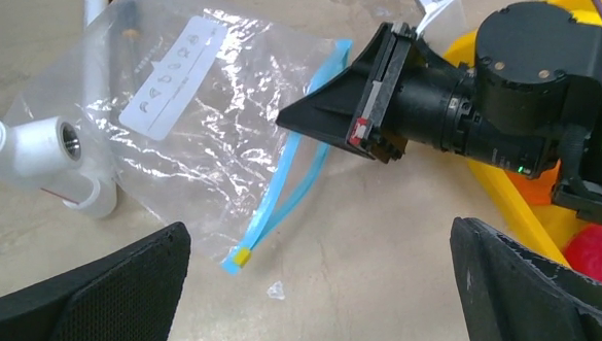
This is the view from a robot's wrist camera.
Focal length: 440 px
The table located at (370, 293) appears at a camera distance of 42.1 cm.
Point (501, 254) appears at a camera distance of 10.6 cm.
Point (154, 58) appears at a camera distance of 51.7 cm.
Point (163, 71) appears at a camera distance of 50.6 cm.
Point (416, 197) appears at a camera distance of 44.8 cm.
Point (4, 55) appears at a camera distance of 53.0 cm.
